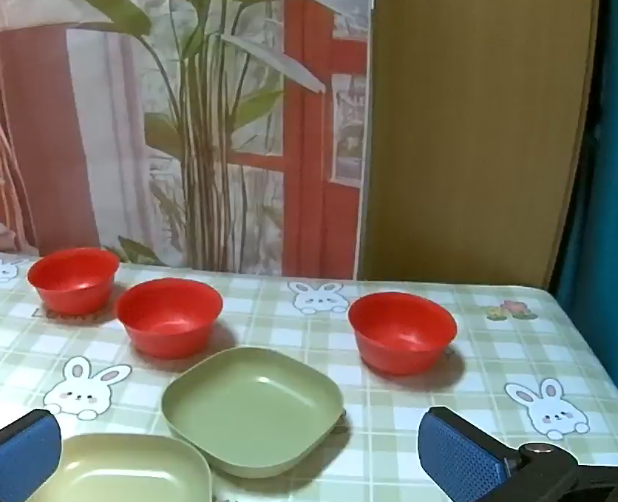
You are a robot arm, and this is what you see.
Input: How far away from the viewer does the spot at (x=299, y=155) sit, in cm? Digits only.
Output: 76.0
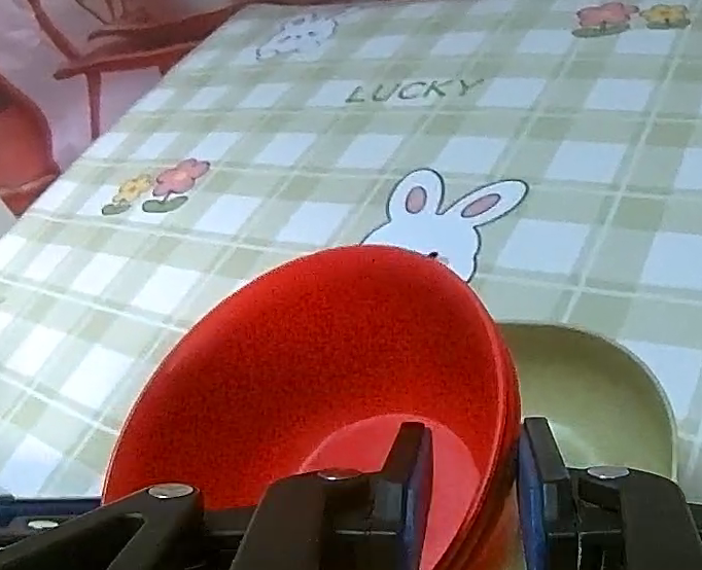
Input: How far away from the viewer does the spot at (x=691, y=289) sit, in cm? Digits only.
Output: 29.9
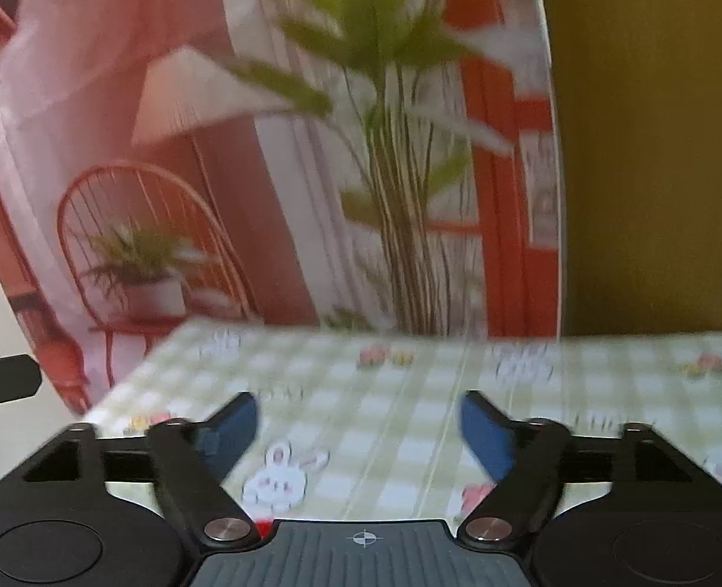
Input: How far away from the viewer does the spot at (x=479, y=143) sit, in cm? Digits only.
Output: 53.6
